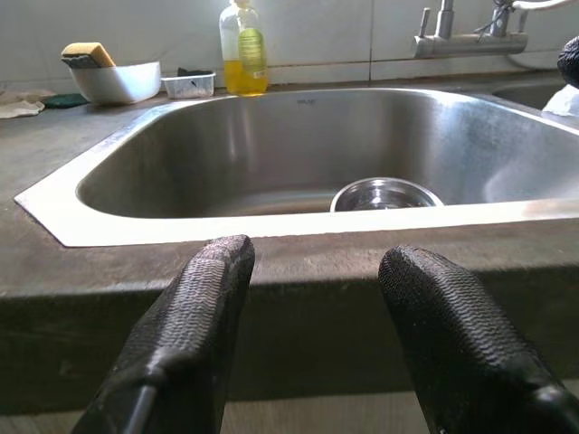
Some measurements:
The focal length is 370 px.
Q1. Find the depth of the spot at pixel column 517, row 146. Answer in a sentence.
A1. From where the picture was taken, the spot at pixel column 517, row 146 is about 41.2cm away.

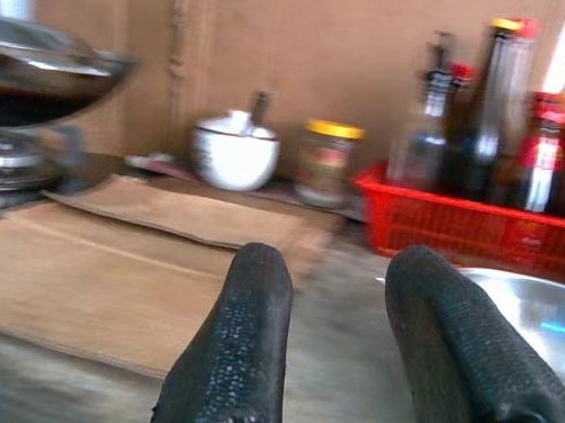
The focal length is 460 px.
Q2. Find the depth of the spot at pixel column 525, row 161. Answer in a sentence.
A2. From where the picture was taken, the spot at pixel column 525, row 161 is about 46.4cm away.

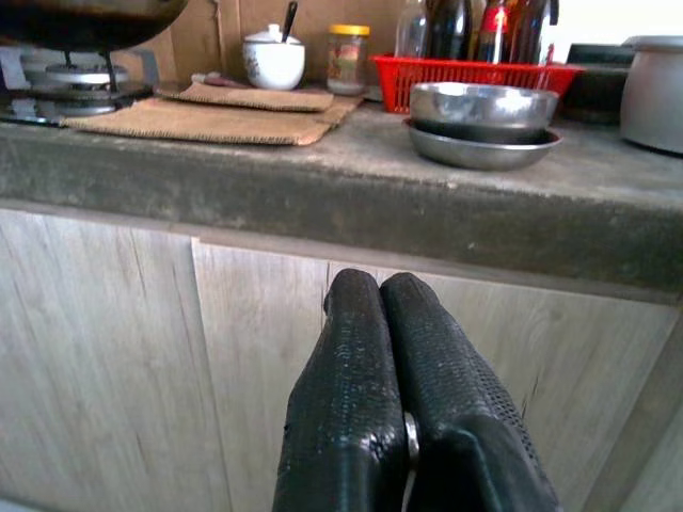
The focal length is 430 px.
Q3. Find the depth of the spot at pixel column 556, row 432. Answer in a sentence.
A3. From where the picture was taken, the spot at pixel column 556, row 432 is about 47.4cm away.

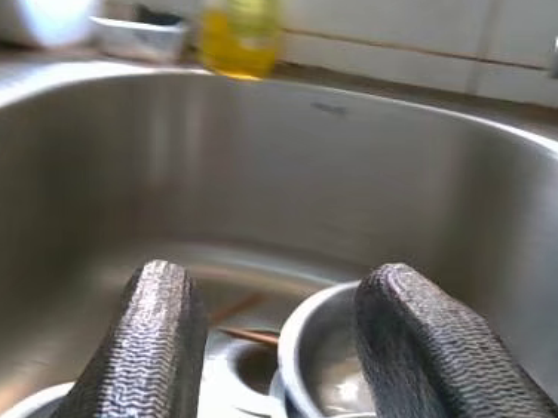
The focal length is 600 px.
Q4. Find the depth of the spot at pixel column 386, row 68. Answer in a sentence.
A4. From where the picture was taken, the spot at pixel column 386, row 68 is about 58.4cm away.

